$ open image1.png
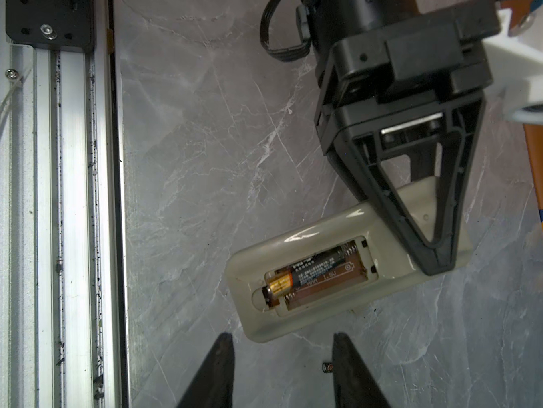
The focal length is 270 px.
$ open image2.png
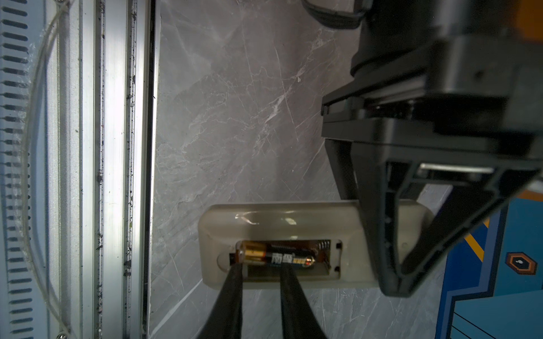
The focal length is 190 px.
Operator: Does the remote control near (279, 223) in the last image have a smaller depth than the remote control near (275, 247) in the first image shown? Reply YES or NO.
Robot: YES
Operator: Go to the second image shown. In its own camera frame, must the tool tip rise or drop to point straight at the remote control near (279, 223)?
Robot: up
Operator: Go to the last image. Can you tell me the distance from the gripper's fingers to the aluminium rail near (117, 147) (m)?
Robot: 0.231
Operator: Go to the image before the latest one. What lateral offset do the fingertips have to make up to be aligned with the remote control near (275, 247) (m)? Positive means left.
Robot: 0.005
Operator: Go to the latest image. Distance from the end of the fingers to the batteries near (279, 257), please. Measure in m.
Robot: 0.011
